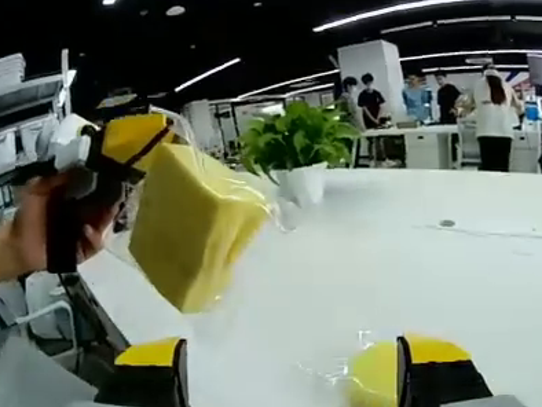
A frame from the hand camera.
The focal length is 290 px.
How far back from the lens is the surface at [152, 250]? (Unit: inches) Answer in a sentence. From the viewpoint of this photo, the surface at [152, 250] is 6.3 inches away.
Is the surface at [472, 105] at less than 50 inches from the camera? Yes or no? No.
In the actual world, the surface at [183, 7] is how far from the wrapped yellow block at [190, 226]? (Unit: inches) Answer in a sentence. Between the surface at [183, 7] and the wrapped yellow block at [190, 226], the distance is 154.3 inches.
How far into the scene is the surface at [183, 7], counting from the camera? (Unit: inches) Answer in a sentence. The camera is separated from the surface at [183, 7] by 116.2 inches.
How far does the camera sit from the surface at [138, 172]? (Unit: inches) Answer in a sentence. Seen from the camera, the surface at [138, 172] lies at a depth of 7.4 inches.
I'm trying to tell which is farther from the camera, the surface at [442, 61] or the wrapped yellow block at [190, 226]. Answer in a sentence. Of the surface at [442, 61] and the wrapped yellow block at [190, 226], the one sitting further away is the surface at [442, 61].
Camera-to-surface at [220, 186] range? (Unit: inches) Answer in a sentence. The photo places the surface at [220, 186] at a depth of 5.5 inches.
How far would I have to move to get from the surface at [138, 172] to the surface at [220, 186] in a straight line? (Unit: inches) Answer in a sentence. The real-world distance between the surface at [138, 172] and the surface at [220, 186] is approximately 3.3 inches.
